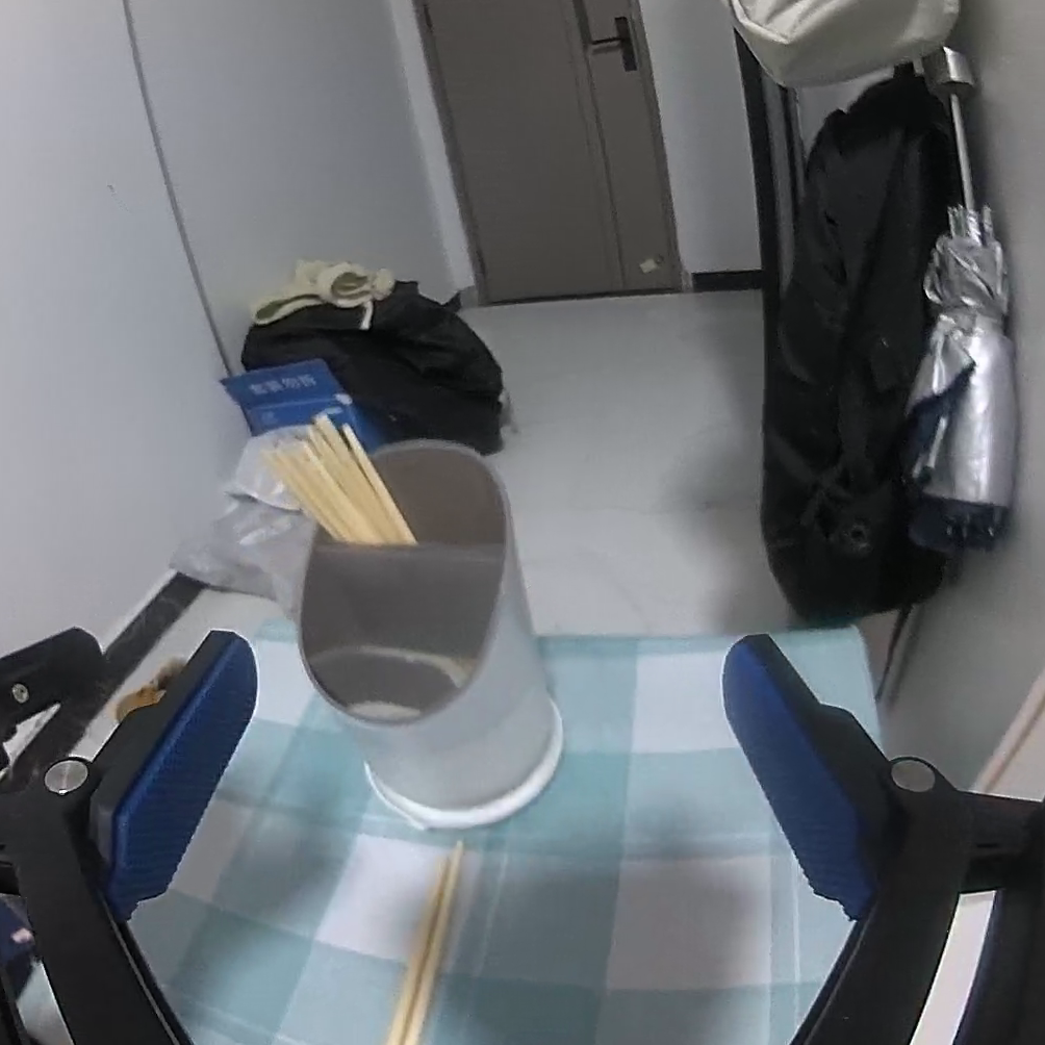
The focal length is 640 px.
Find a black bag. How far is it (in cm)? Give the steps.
Position in the image: (427, 381)
Opposite edges: (299, 310), (501, 411)
Size in the image = √((501 − 299)² + (411 − 310)²) = 226 px
Physical size ≈ 52.0 cm
Depth = focal length × physical size / size in the image = 640 × 52.0 / 226 = 147.3 cm
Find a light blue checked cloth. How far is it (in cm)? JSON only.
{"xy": [641, 935], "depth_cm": 23.2}
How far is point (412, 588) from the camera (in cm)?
30.1
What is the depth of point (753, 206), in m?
2.11
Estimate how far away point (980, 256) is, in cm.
30.6
